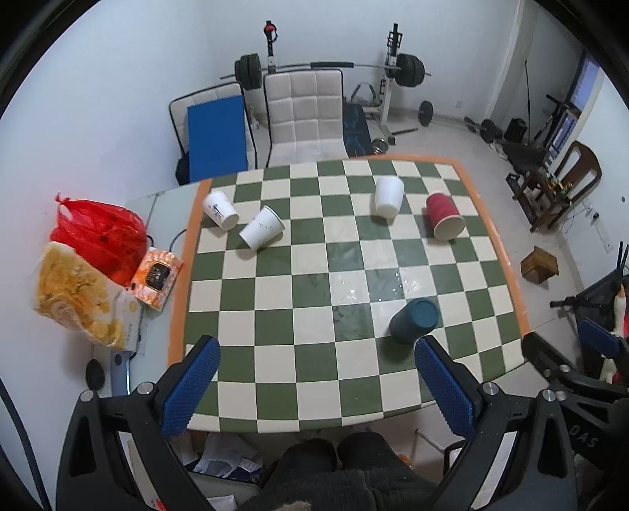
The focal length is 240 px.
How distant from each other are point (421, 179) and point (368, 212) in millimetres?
242

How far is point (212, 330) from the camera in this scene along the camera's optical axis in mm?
472

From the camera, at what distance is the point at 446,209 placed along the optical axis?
1.684 ft

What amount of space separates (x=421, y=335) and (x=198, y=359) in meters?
0.398

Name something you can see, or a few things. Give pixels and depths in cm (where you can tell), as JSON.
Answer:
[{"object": "padded chair", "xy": [303, 114], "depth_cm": 110.0}, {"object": "dark teal cup", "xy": [414, 319], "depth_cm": 37.2}, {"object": "red cup", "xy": [444, 215], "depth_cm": 50.6}, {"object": "wooden box", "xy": [539, 264]}, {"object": "checkered table", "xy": [275, 299], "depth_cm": 50.4}, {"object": "orange box", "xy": [156, 275], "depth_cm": 47.2}]

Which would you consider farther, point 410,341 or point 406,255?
point 406,255

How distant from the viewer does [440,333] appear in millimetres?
460

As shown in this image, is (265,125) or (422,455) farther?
(265,125)

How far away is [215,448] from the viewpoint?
72.0 centimetres

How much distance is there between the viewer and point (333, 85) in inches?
37.99

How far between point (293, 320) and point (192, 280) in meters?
0.265

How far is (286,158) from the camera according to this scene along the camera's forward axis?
1162 millimetres

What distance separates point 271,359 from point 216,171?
3.109 ft

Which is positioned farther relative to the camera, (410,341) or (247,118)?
(247,118)

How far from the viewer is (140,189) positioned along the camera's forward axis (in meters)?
0.756

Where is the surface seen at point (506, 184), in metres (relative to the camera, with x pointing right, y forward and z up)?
(1.887, 1.740, 0.817)

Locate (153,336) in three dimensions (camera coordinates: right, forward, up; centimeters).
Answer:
(-38.5, 46.2, -16.4)

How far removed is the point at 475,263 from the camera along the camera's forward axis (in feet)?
1.751
